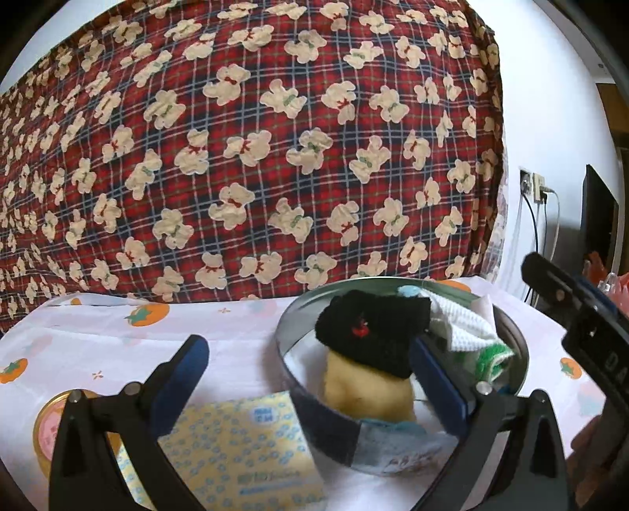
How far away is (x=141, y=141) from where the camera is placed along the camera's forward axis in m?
0.288

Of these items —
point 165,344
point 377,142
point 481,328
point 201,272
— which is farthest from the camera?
point 201,272

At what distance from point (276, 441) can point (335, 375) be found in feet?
0.242

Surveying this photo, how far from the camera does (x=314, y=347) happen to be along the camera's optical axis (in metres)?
0.292

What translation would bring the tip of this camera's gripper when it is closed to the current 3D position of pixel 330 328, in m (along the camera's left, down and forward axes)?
(-0.020, 0.016, 0.074)

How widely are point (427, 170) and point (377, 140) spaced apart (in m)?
0.125

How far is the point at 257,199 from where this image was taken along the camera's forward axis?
1.171 feet

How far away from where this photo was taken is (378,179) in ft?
1.258

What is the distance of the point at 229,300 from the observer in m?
0.432

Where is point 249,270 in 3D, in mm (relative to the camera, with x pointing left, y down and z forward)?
(101, 3, 412)

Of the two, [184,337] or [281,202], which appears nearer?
[184,337]

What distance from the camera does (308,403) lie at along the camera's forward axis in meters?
0.142

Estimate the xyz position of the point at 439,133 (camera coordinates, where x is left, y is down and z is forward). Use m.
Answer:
(-0.265, -0.273, 0.374)

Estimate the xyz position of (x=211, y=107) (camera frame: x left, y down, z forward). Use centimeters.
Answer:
(15.2, -25.5, 29.5)

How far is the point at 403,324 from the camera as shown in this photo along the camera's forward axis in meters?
0.192

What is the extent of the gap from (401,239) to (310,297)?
24.8cm

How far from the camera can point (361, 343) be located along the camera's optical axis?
0.184m

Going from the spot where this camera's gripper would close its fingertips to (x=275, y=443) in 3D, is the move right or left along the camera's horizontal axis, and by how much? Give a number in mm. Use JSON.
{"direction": "left", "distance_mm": 18}

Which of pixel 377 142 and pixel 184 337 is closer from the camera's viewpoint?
pixel 184 337

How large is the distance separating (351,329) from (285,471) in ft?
0.410

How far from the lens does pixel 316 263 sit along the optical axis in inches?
16.93

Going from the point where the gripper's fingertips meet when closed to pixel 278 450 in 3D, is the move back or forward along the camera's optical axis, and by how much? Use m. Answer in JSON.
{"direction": "back", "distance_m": 0.022}

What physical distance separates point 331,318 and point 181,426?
15.2 cm

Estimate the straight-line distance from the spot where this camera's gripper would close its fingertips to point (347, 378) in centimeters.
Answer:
7.0

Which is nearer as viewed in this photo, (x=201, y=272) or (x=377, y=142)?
(x=377, y=142)

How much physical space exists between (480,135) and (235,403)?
0.635 m

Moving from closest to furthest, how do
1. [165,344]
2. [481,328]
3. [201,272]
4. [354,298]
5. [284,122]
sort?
[481,328] → [354,298] → [165,344] → [284,122] → [201,272]
